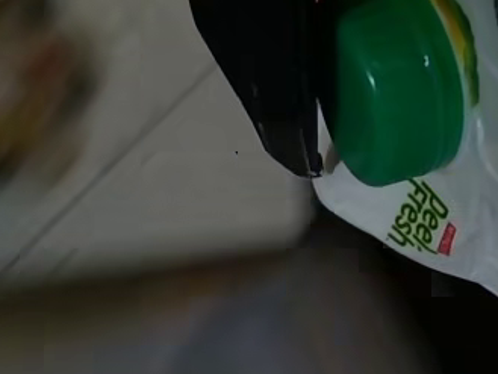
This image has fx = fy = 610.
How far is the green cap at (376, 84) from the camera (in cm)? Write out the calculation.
Real size: about 1.8 cm
Opposite edges: (319, 101), (456, 61)
Size in the image = sqrt((456 - 319)^2 + (101 - 61)^2) = 143 px
Distance = focal length * real size / size in the image = 610 * 1.8 / 143 = 7.7 cm
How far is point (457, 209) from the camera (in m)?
0.102
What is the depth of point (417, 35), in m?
0.070
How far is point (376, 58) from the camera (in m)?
0.070
